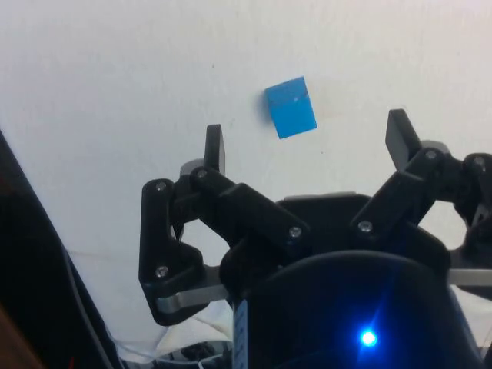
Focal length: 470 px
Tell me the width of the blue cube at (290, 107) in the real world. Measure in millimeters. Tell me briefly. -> Around 49 mm, I'd say.
